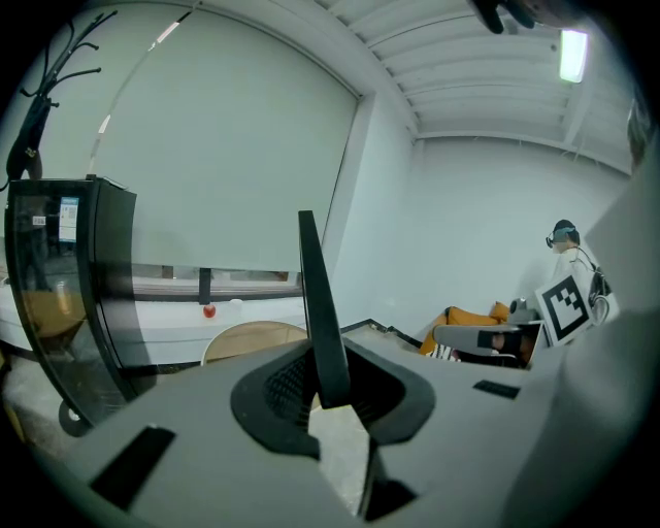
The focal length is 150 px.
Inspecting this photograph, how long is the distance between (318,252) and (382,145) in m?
1.697

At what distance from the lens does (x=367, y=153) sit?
1169 mm

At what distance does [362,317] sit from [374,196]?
1397 mm

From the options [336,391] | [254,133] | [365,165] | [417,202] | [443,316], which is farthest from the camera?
[417,202]

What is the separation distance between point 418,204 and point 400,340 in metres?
1.721

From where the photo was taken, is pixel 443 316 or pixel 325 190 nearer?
pixel 325 190

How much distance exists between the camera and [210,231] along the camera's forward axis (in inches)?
30.72

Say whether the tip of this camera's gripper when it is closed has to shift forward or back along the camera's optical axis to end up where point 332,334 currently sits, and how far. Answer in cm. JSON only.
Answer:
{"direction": "back", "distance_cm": 2.0}

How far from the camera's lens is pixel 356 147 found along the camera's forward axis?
1177mm

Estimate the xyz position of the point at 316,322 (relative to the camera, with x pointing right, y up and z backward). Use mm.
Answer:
(-8, -36, -93)

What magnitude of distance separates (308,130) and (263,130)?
364mm

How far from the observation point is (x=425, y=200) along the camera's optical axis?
5.454 feet

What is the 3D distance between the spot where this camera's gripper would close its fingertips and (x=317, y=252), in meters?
0.066

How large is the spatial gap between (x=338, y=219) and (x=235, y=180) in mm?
816

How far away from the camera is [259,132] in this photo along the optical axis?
30.31 inches

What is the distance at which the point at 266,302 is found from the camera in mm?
1199

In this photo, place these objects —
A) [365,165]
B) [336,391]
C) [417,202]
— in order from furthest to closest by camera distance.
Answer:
[417,202] → [365,165] → [336,391]

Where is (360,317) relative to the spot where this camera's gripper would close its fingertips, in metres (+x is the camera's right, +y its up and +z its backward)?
(0.369, -0.595, -1.727)

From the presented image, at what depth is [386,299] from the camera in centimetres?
194.0

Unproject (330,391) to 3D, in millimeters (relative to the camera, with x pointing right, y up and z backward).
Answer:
(1, -72, -74)

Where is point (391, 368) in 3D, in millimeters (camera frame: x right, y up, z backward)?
(30, -50, -64)

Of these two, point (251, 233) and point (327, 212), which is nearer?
point (251, 233)

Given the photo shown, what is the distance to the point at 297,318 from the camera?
115.9 cm

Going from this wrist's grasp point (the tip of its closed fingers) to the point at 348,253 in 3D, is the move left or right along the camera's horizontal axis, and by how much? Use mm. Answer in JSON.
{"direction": "right", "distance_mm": 151}

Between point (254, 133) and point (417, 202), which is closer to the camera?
point (254, 133)

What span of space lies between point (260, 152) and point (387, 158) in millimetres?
1221

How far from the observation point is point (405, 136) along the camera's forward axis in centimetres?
150.4
